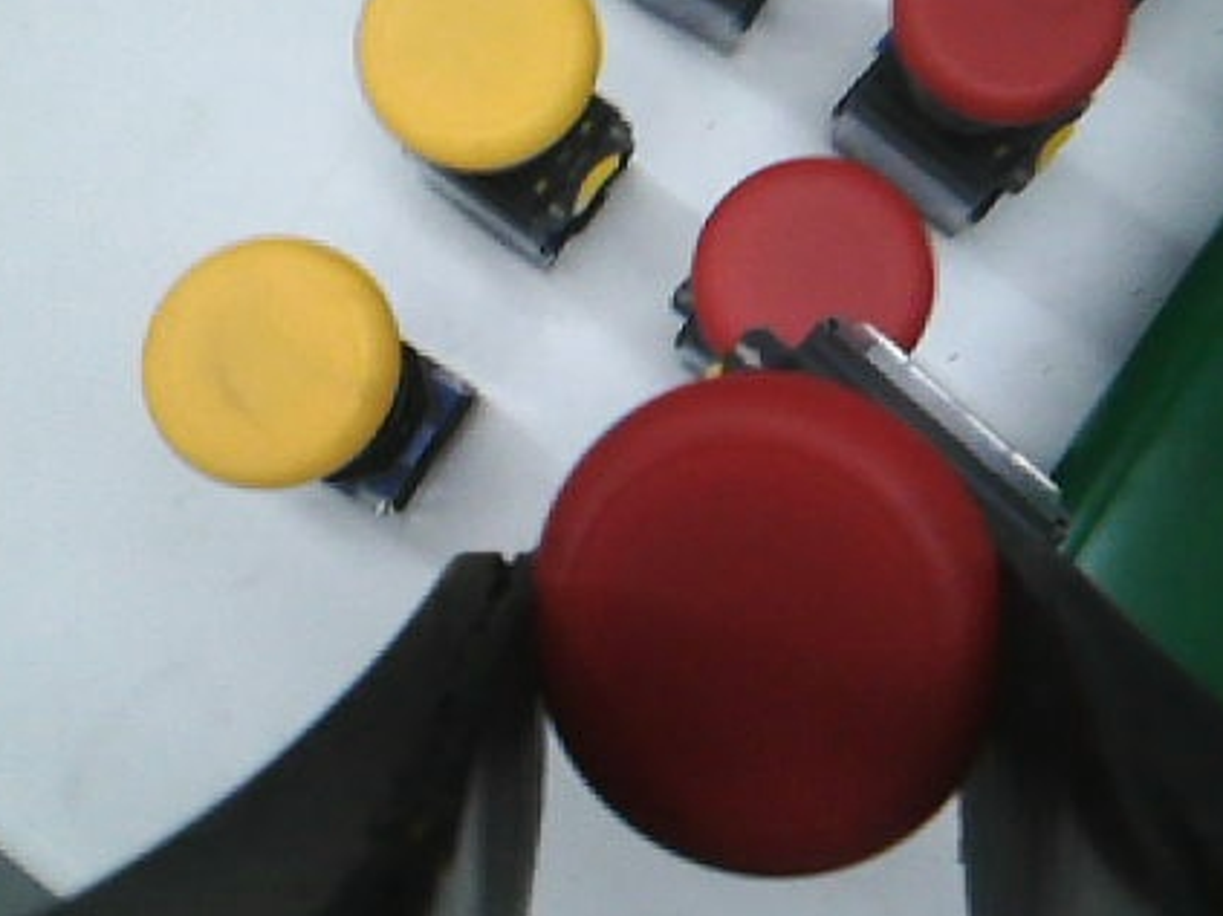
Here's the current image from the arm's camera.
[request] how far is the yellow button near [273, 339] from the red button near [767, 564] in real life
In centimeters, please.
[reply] Best guess: 12.9 cm.
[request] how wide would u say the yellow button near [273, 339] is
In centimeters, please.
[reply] I'd say 3.8 cm.
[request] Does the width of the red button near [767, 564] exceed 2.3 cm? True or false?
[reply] True.
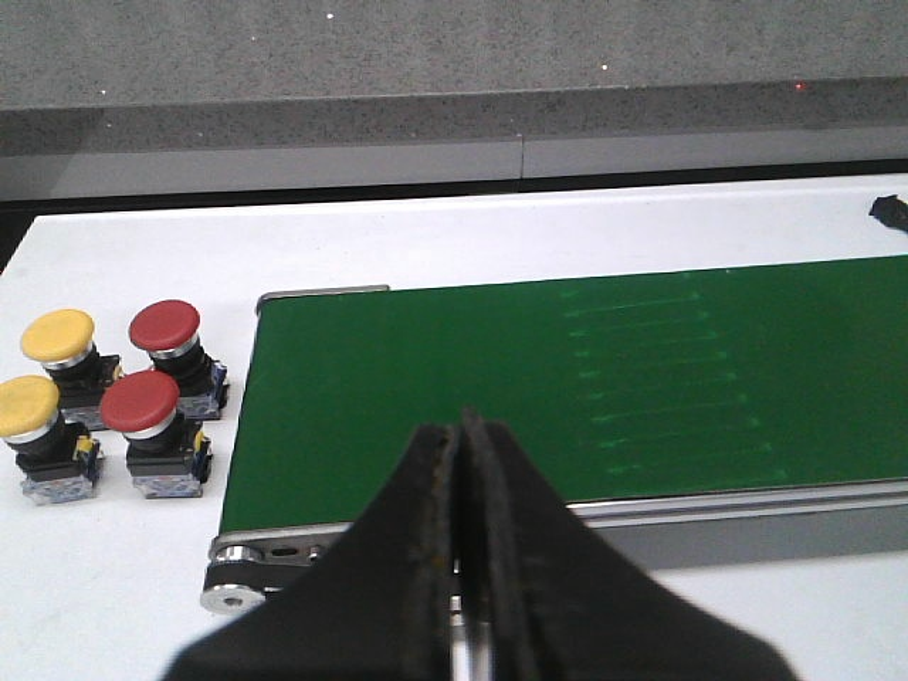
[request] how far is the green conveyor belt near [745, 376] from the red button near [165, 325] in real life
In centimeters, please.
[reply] Best guess: 31.7 cm.
